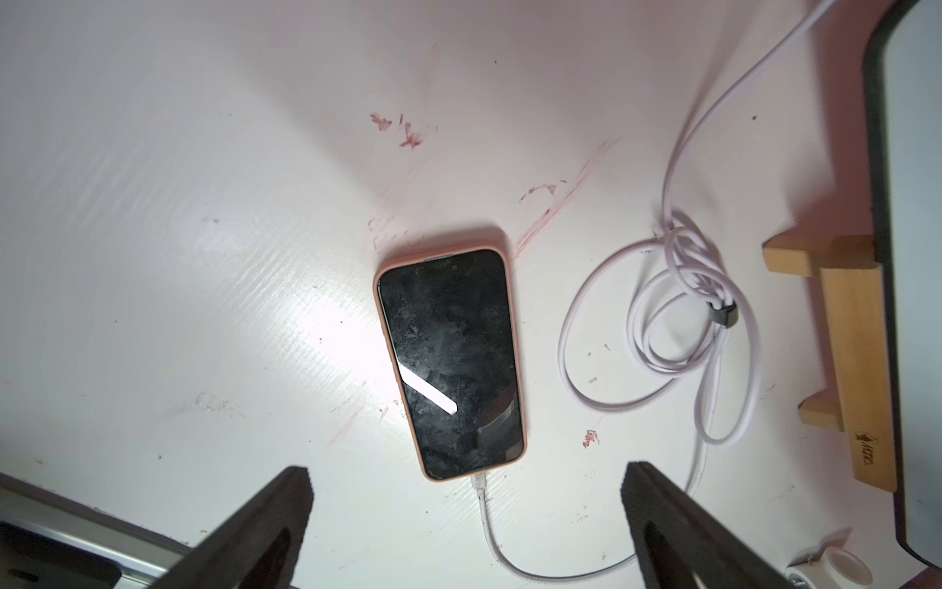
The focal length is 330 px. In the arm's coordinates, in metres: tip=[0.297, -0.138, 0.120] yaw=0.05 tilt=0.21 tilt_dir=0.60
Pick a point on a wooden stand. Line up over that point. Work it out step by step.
Wooden stand: at (839, 260)
Where the gripper would land: (435, 322)
Error right in the picture ≈ 0.208 m
Error up in the picture ≈ 0.034 m
Picture right, in the arm's axes = (cos(yaw), sin(yaw)) = (cos(0.05), sin(0.05)) = (0.999, 0.050)
Picture up, in the arm's axes = (-sin(yaw), cos(yaw)) = (-0.050, 0.999)
Move = error right · picture right + error up · picture up = 0.208 · (0.999, 0.050) + 0.034 · (-0.050, 0.999) = (0.206, 0.044) m
Target = tip + move = (0.297, -0.138) + (0.206, 0.044) = (0.503, -0.094) m
Distance to move = √(0.206² + 0.044²) = 0.211 m
Lined up before moving (within 0.02 m)? 0.211 ≥ 0.02, so no
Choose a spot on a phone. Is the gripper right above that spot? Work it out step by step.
Phone: at (443, 295)
Where the gripper would land: (435, 322)
Error right in the picture ≈ 0.005 m
Error up in the picture ≈ 0.015 m
Picture right, in the arm's axes = (cos(yaw), sin(yaw)) = (cos(0.05), sin(0.05)) = (0.999, 0.050)
Picture up, in the arm's axes = (-sin(yaw), cos(yaw)) = (-0.050, 0.999)
Move = error right · picture right + error up · picture up = 0.005 · (0.999, 0.050) + 0.015 · (-0.050, 0.999) = (0.004, 0.015) m
Target = tip + move = (0.297, -0.138) + (0.004, 0.015) = (0.301, -0.123) m
Distance to move = √(0.004² + 0.015²) = 0.016 m
Lined up (within 0.02 m)? 0.016 < 0.02, so yes
